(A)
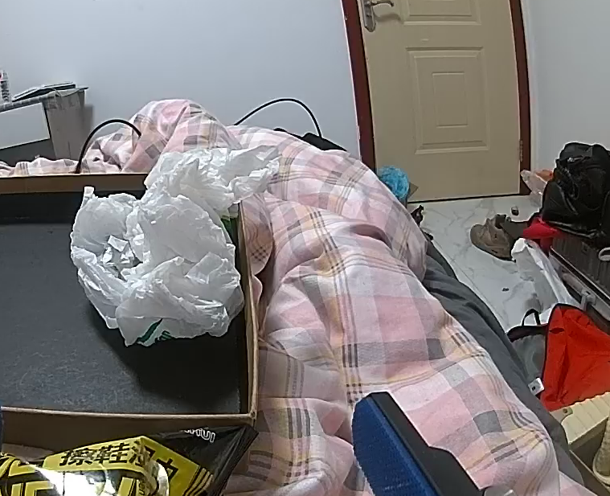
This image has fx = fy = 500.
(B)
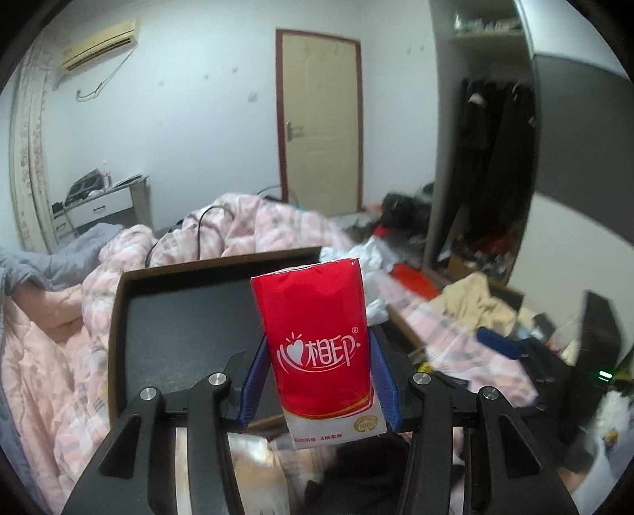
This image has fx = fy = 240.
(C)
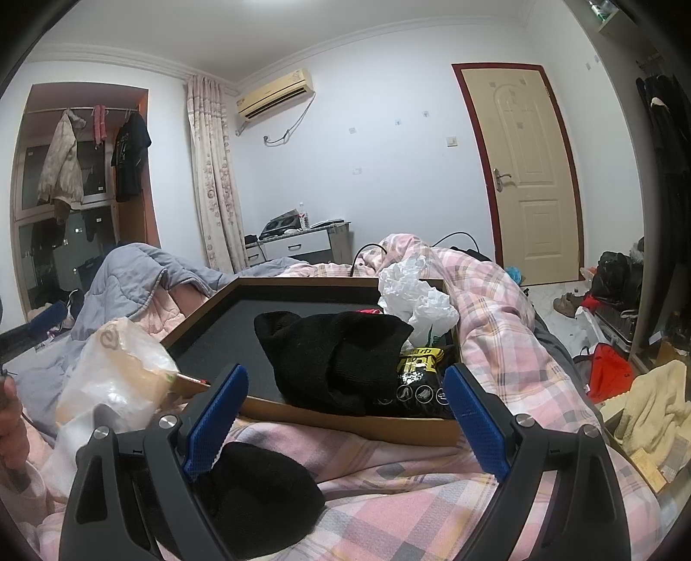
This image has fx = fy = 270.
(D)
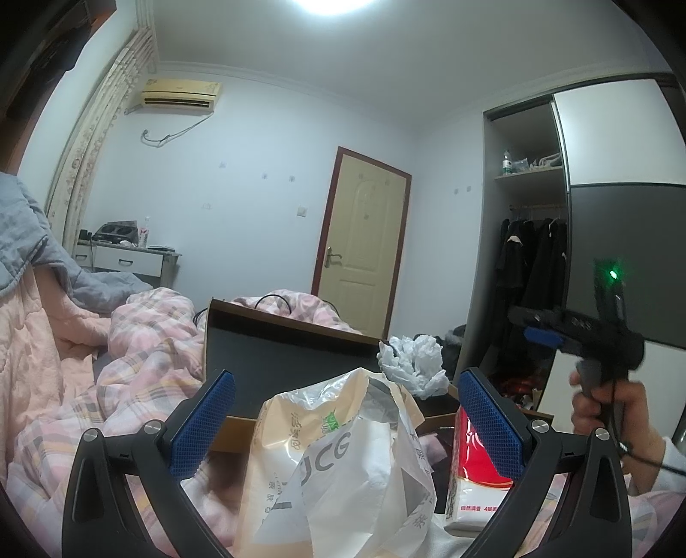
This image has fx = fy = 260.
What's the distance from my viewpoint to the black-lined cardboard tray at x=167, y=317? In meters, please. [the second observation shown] 0.227 metres
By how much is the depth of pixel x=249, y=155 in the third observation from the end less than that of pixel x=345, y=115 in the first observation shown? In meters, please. 0.266 metres
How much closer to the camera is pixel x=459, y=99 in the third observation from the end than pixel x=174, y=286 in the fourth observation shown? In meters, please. 0.928 metres
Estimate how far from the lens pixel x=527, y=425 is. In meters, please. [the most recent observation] 0.063 metres
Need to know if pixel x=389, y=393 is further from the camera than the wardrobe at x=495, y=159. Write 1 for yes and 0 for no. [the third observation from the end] 0
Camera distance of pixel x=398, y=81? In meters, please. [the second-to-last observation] 1.544 metres
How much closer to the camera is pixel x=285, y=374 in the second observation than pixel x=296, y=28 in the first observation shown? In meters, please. 1.771 metres
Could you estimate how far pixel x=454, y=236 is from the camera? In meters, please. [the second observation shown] 1.168 metres
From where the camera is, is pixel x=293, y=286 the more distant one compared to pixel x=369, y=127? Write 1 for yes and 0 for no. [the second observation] 0
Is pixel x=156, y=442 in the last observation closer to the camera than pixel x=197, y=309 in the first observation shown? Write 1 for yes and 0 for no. 1
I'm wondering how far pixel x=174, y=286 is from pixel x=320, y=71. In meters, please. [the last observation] 2.160 metres
